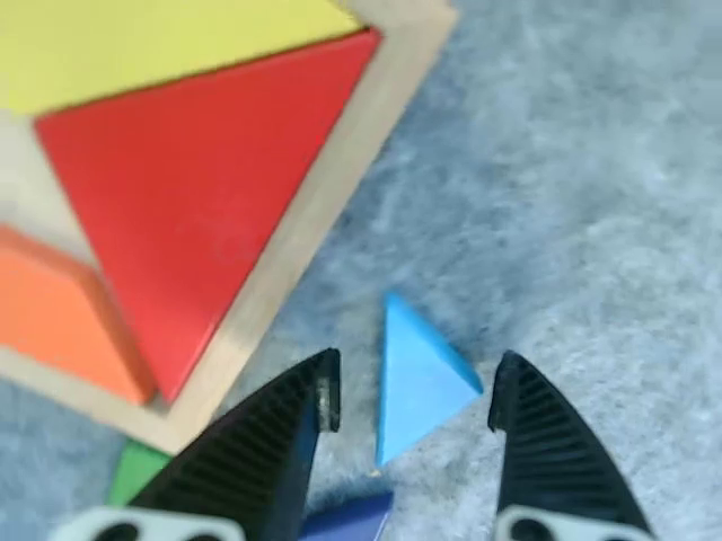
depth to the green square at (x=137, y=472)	130 millimeters
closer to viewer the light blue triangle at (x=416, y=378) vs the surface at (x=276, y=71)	the surface at (x=276, y=71)
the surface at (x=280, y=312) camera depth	122 millimeters
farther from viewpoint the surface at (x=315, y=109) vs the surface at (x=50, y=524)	the surface at (x=50, y=524)
